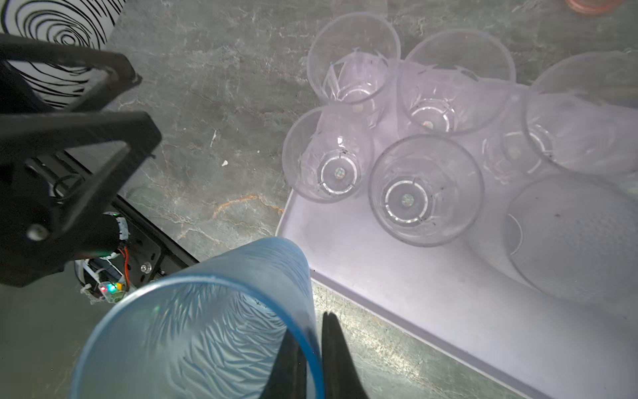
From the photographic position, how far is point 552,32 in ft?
0.80

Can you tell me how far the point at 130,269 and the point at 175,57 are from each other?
335 millimetres

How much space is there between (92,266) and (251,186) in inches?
12.47

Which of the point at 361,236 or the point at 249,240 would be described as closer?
the point at 361,236

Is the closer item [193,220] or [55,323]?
[193,220]

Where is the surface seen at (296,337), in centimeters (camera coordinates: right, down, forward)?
(-0.5, 4.2, 7.2)

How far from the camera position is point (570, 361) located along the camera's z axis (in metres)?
0.21

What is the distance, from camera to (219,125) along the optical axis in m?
0.34

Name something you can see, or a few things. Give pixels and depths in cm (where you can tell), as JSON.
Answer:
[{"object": "blue glass", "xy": [206, 328]}, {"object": "tray", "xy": [397, 283], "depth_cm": 25.4}]

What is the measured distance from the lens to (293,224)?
29.3 centimetres

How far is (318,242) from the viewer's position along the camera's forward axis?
28.2cm

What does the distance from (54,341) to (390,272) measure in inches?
22.31

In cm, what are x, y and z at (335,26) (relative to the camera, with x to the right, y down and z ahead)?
(2.2, -15.2, 21.2)

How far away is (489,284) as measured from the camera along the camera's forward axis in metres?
0.23

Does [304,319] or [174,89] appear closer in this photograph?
[304,319]

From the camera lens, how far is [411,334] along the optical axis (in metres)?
0.24

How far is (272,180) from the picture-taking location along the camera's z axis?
0.31 m

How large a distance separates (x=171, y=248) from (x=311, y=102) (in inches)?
11.46
